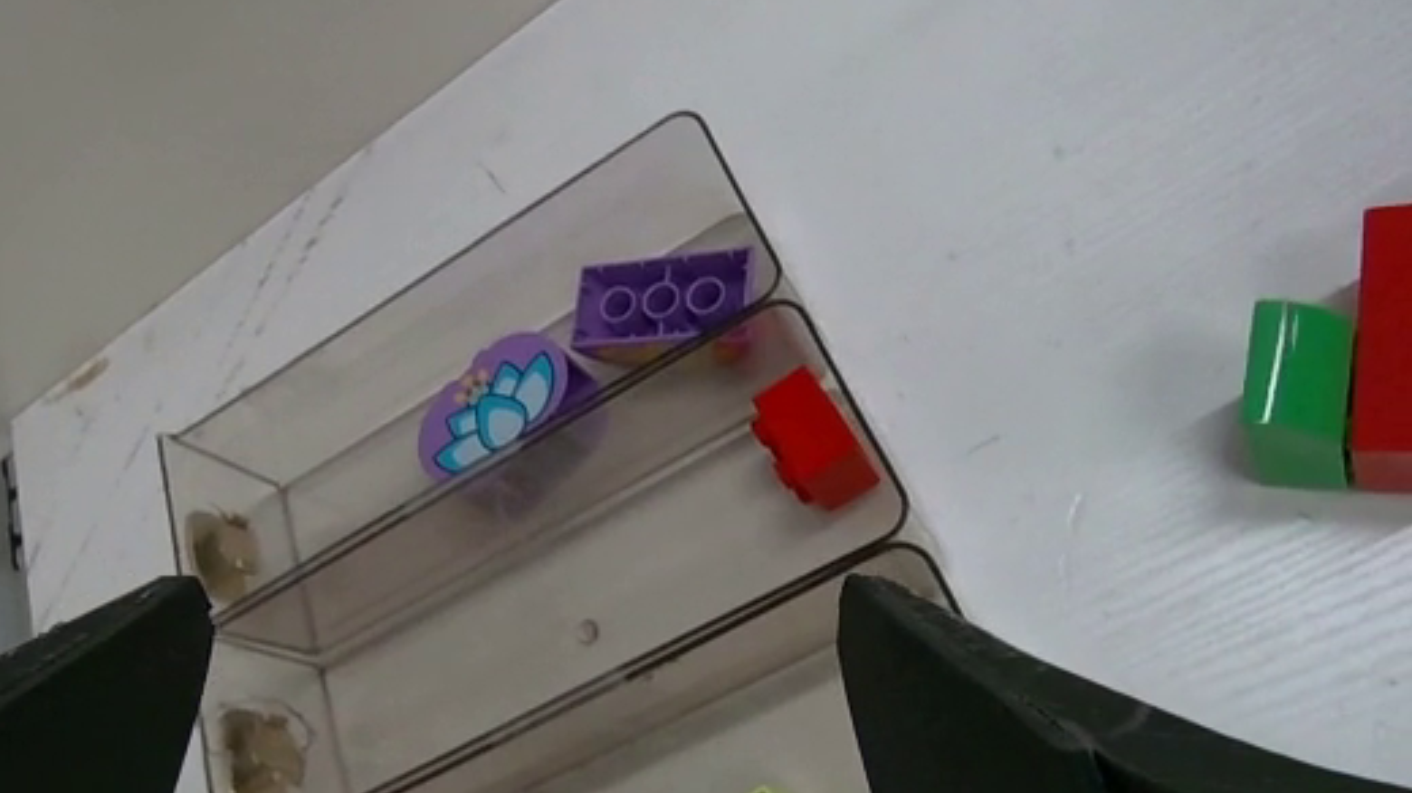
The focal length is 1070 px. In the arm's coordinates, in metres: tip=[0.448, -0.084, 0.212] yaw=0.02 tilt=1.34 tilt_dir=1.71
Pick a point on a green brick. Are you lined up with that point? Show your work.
Green brick: at (1299, 343)
Going straight down, the gripper lands at: (854, 780)
Offset right in the picture ≈ 0.126 m
Offset up in the picture ≈ 0.082 m
Picture right, in the arm's axes = (cos(yaw), sin(yaw)) = (cos(0.02), sin(0.02)) = (1.000, 0.020)
Picture up, in the arm's axes = (-sin(yaw), cos(yaw)) = (-0.020, 1.000)
Move = offset right · picture right + offset up · picture up = 0.126 · (1.000, 0.020) + 0.082 · (-0.020, 1.000) = (0.124, 0.085) m
Goal = tip + move = (0.448, -0.084) + (0.124, 0.085) = (0.572, 0.001) m
Distance to move = √(0.124² + 0.085²) = 0.150 m
Lined up (within 0.02 m)? 0.150 ≥ 0.02, so no
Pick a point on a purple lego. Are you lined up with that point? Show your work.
Purple lego: at (642, 305)
Going straight down, the gripper lands at: (854, 780)
Offset right in the picture ≈ -0.044 m
Offset up in the picture ≈ 0.155 m
Picture right, in the arm's axes = (cos(yaw), sin(yaw)) = (cos(0.02), sin(0.02)) = (1.000, 0.020)
Picture up, in the arm's axes = (-sin(yaw), cos(yaw)) = (-0.020, 1.000)
Move = offset right · picture right + offset up · picture up = -0.044 · (1.000, 0.020) + 0.155 · (-0.020, 1.000) = (-0.047, 0.154) m
Goal = tip + move = (0.448, -0.084) + (-0.047, 0.154) = (0.401, 0.070) m
Distance to move = √((-0.047)² + 0.154²) = 0.161 m
Lined up (within 0.02 m)? 0.161 ≥ 0.02, so no
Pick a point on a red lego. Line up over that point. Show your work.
Red lego: at (824, 465)
Going straight down, the gripper lands at: (854, 780)
Offset right in the picture ≈ 0.011 m (as if seen from straight overhead; perspective puts the point's pixel left of the landing spot)
Offset up in the picture ≈ 0.081 m
Picture right, in the arm's axes = (cos(yaw), sin(yaw)) = (cos(0.02), sin(0.02)) = (1.000, 0.020)
Picture up, in the arm's axes = (-sin(yaw), cos(yaw)) = (-0.020, 1.000)
Move = offset right · picture right + offset up · picture up = 0.011 · (1.000, 0.020) + 0.081 · (-0.020, 1.000) = (0.009, 0.081) m
Goal = tip + move = (0.448, -0.084) + (0.009, 0.081) = (0.457, -0.003) m
Distance to move = √(0.009² + 0.081²) = 0.081 m
Lined up before the move (within 0.02 m)? 0.081 ≥ 0.02, so no
